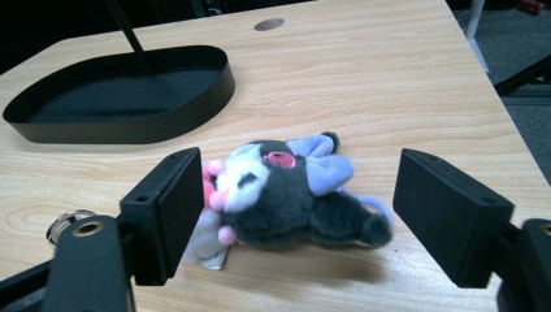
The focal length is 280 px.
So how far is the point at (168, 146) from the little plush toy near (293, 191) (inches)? 6.7 inches
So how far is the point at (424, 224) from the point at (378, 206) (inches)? 3.8 inches
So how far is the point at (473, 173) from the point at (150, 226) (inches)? 7.7 inches
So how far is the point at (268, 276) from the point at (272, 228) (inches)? 1.4 inches
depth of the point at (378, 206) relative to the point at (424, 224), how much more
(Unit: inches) 3.7 inches
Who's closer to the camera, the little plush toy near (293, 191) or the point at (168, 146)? The little plush toy near (293, 191)
